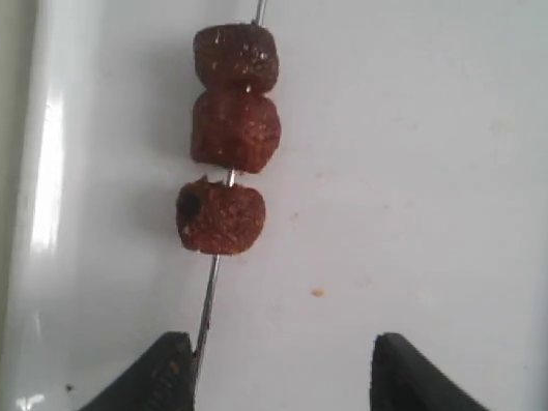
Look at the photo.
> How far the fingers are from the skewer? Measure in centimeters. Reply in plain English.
5.5 cm in a straight line.
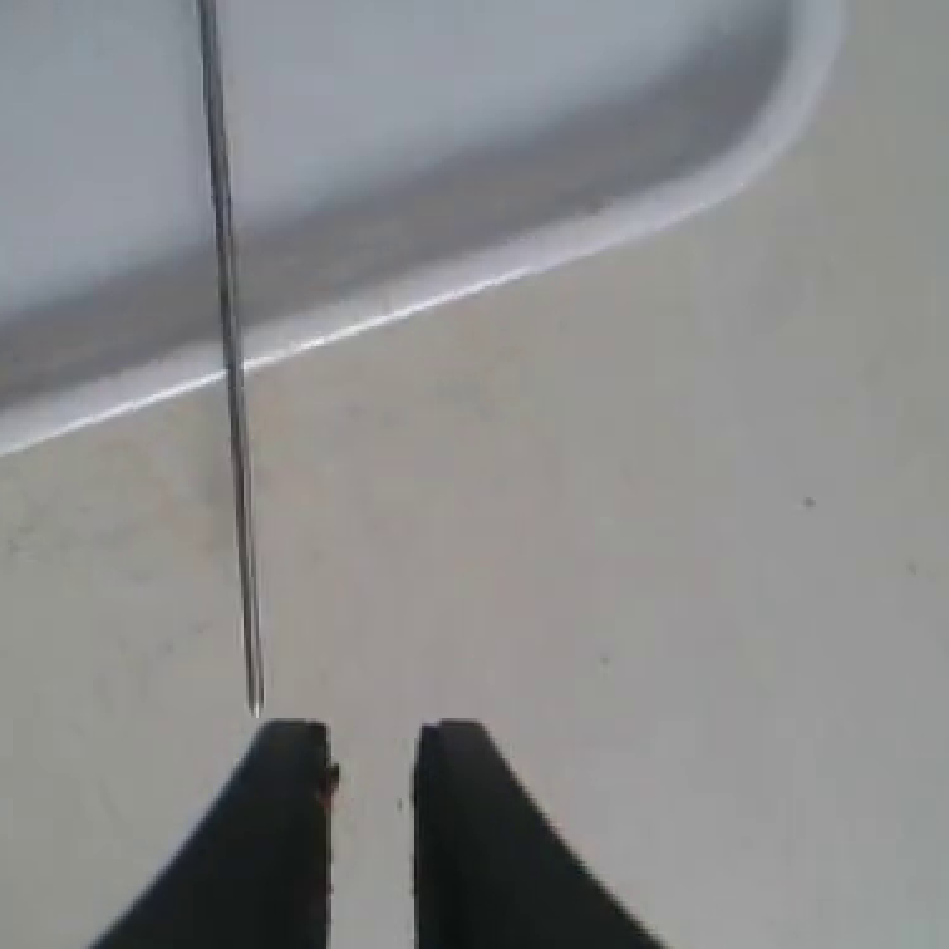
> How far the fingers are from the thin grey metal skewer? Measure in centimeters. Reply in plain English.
9.1 cm in a straight line.
